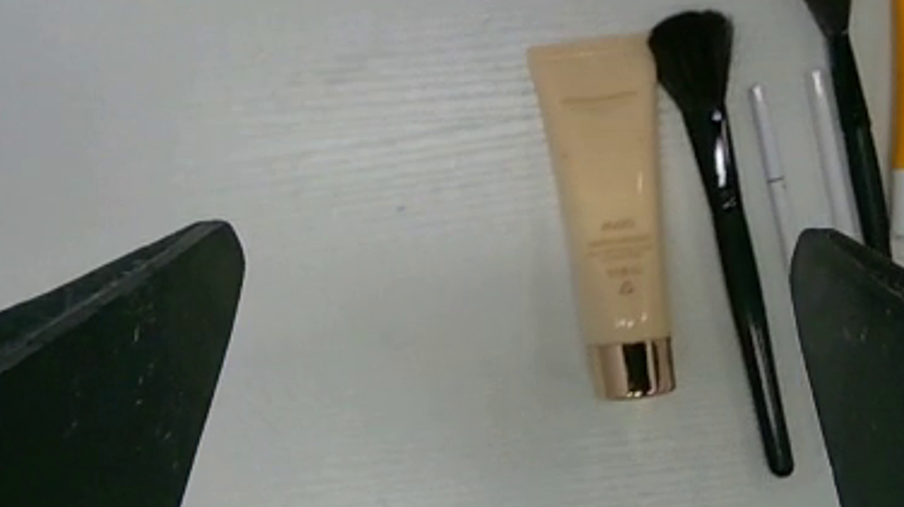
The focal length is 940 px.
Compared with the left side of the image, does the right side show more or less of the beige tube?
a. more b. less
a
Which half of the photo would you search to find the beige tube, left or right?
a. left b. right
b
